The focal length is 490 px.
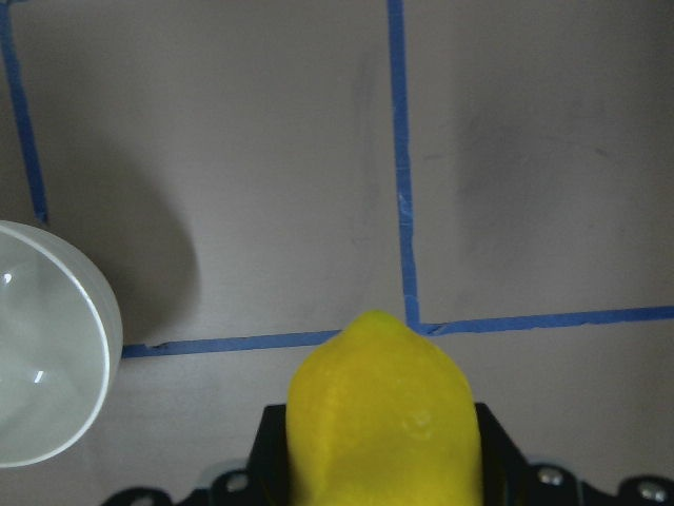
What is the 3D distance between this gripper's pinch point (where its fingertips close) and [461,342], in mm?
201

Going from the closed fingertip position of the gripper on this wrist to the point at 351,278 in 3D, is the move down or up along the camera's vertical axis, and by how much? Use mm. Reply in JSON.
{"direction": "up", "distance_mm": 40}

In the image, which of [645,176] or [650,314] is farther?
[650,314]

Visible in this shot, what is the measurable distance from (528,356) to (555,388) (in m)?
0.033

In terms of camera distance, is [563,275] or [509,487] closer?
[509,487]

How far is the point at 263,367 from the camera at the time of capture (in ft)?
1.152

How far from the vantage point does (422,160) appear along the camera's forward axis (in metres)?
0.319

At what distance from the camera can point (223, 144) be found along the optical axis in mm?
318

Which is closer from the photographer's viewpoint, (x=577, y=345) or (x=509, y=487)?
(x=509, y=487)

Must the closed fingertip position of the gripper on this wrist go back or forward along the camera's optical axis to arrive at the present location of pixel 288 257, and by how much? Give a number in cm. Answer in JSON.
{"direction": "forward", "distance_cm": 17.3}

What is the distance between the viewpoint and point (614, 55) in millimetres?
304

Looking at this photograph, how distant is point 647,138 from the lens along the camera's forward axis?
0.315 metres

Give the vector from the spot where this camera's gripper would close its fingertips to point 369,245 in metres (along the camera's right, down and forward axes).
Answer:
(0.008, -0.063, 0.171)

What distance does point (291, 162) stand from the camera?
0.320 m

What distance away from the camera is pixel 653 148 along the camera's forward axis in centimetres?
31.7

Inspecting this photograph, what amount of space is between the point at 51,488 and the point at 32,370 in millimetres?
105

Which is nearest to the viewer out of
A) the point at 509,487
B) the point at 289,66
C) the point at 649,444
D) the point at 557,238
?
the point at 509,487

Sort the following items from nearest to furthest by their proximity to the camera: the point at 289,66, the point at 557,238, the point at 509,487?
the point at 509,487, the point at 289,66, the point at 557,238

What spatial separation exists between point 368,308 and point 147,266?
0.154 meters

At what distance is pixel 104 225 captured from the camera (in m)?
0.329

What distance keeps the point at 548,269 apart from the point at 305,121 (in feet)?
0.627

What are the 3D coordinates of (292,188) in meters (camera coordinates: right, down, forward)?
(-0.031, -0.043, 0.323)

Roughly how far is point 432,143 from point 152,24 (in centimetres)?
19.0

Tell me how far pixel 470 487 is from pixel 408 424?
0.078ft

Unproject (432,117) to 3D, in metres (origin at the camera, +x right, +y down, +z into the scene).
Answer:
(0.059, -0.087, 0.313)

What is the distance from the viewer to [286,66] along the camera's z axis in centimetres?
30.7

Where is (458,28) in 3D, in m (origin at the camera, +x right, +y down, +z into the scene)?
(0.074, -0.138, 0.302)
